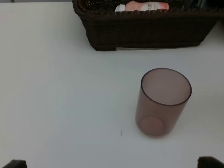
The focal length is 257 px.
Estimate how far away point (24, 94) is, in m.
0.45
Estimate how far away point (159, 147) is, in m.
0.40
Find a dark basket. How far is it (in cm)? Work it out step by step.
Pixel: (149, 32)
Edges: (83, 25), (214, 25)
Size in the image = 214 − 83 = 131 px
Physical size ≈ 24.7 cm
Depth = focal length × physical size / size in the image = 257 × 24.7 / 131 = 48.5 cm
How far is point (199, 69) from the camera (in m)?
0.51
